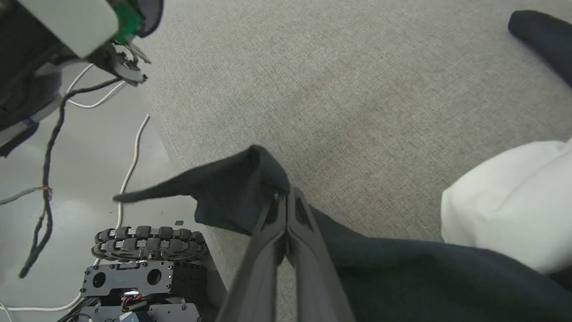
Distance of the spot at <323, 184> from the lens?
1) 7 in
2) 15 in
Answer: 1
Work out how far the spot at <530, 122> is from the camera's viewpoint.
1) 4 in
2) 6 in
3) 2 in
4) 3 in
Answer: 2
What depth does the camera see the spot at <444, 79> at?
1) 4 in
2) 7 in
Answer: 2
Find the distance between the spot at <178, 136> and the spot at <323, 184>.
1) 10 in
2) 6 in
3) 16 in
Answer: 2
